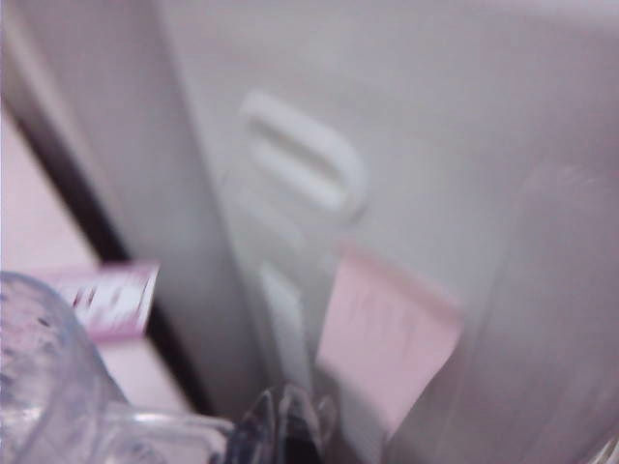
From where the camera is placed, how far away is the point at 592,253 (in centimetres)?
11.8

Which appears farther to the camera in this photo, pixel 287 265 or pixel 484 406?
pixel 287 265

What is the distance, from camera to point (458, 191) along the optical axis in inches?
5.57

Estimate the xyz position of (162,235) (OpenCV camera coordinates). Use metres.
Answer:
(-0.130, 0.002, 0.369)

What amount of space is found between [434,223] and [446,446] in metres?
0.16

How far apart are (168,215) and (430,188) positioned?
265 mm

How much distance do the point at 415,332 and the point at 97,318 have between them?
20.8 centimetres

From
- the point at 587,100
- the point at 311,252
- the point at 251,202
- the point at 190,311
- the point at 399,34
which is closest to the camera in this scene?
the point at 587,100

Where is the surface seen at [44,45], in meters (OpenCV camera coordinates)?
(-0.158, -0.109, 0.255)

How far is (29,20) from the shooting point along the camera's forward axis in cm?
24.4

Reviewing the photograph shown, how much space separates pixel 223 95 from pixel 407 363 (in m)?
0.16

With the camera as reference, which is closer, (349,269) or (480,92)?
(480,92)

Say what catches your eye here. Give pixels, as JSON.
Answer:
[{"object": "plastic mug", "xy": [58, 388]}]

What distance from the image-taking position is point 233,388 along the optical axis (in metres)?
0.54

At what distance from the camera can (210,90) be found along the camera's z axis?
24.1cm

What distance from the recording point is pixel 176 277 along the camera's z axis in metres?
0.40

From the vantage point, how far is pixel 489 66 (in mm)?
111

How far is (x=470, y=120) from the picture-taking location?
0.12 meters
